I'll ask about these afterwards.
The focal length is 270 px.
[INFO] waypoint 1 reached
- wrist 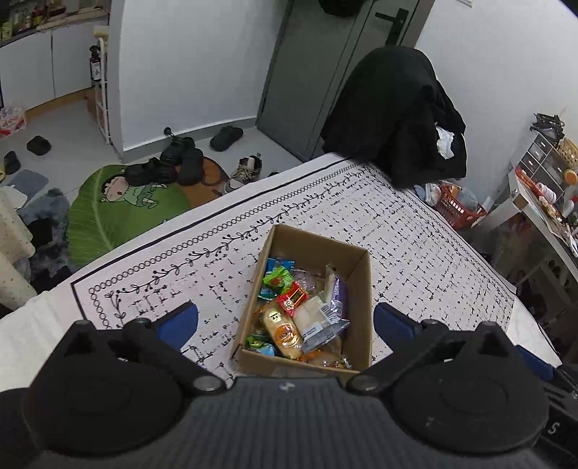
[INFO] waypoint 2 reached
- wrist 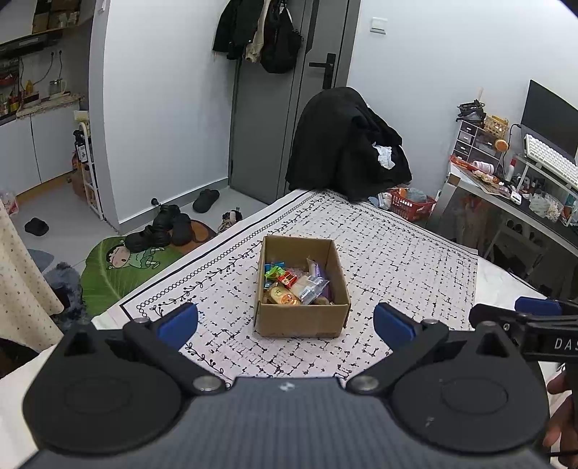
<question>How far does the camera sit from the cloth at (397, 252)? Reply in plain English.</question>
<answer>Estimated at 73.2cm.</answer>
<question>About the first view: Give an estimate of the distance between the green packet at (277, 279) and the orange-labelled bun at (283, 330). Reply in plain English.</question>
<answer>8.9cm or so.</answer>
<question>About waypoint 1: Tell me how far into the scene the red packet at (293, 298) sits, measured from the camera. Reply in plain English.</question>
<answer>36.0cm or so.</answer>
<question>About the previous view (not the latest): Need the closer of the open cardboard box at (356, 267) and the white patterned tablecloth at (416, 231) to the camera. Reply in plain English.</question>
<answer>The open cardboard box is closer to the camera.</answer>
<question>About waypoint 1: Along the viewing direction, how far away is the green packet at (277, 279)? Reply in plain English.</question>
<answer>Depth: 40.2cm.</answer>
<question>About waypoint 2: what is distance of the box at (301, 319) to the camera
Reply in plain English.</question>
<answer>Its depth is about 44.2cm.</answer>
